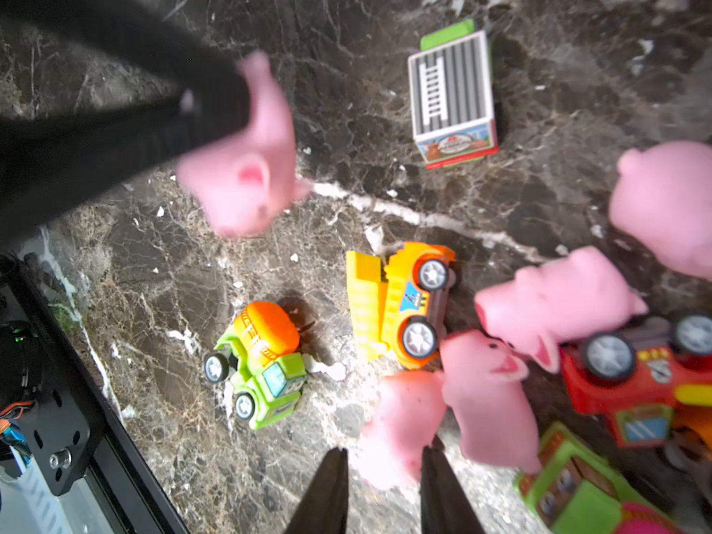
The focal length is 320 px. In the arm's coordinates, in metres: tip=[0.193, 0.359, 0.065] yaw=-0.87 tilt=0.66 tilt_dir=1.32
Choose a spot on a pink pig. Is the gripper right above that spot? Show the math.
Pink pig: pixel (706, 210)
Going straight down, the gripper lands at: (407, 430)
Offset right in the picture ≈ 0.087 m
Offset up in the picture ≈ 0.068 m
Picture right, in the arm's axes = (cos(yaw), sin(yaw)) = (cos(-0.87), sin(-0.87)) = (0.645, -0.764)
Picture up, in the arm's axes = (-sin(yaw), cos(yaw)) = (0.764, 0.645)
Move = offset right × picture right + offset up × picture up = 0.087 × (0.645, -0.764) + 0.068 × (0.764, 0.645) = (0.108, -0.023) m
Goal = tip + move = (0.193, 0.359) + (0.108, -0.023) = (0.301, 0.336) m
Length of the move = √(0.108² + (-0.023)²) = 0.110 m
Lined up (within 0.02 m)? 0.110 ≥ 0.02, so no
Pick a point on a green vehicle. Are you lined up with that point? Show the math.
Green vehicle: pixel (256, 346)
Going straight down, the gripper lands at: (407, 430)
Offset right in the picture ≈ -0.074 m
Offset up in the picture ≈ 0.023 m
Picture right, in the arm's axes = (cos(yaw), sin(yaw)) = (cos(-0.87), sin(-0.87)) = (0.645, -0.764)
Picture up, in the arm's axes = (-sin(yaw), cos(yaw)) = (0.764, 0.645)
Move = offset right × picture right + offset up × picture up = -0.074 × (0.645, -0.764) + 0.023 × (0.764, 0.645) = (-0.030, 0.071) m
Goal = tip + move = (0.193, 0.359) + (-0.030, 0.071) = (0.163, 0.430) m
Length of the move = √((-0.030)² + 0.071²) = 0.077 m
Lined up (within 0.02 m)? 0.077 ≥ 0.02, so no
